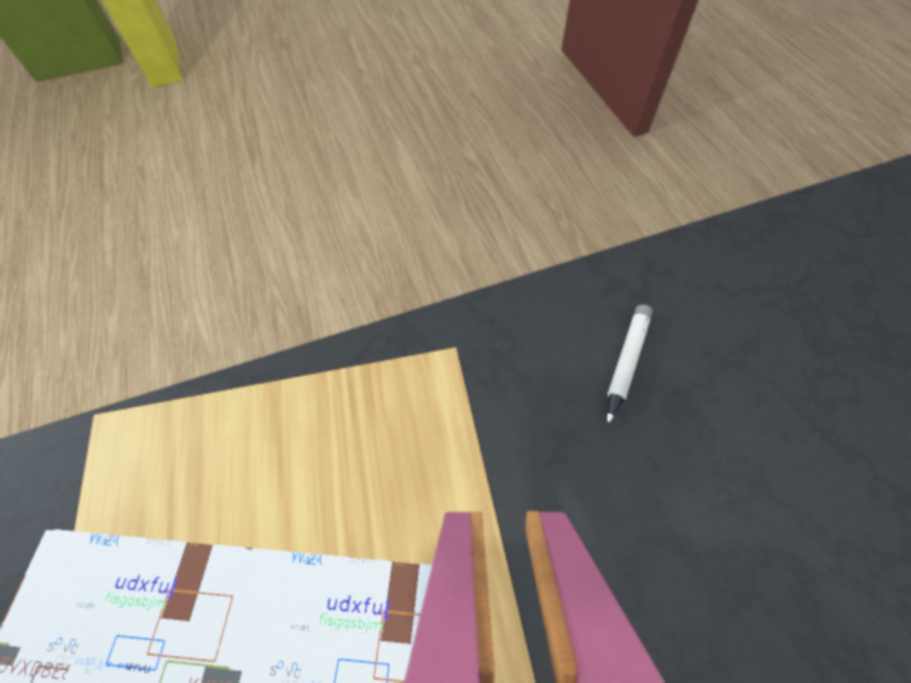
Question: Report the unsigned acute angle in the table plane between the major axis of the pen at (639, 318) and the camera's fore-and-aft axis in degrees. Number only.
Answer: 26

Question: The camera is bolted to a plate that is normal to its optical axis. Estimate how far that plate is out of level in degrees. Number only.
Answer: 30

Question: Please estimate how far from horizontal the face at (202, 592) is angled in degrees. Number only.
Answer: 0

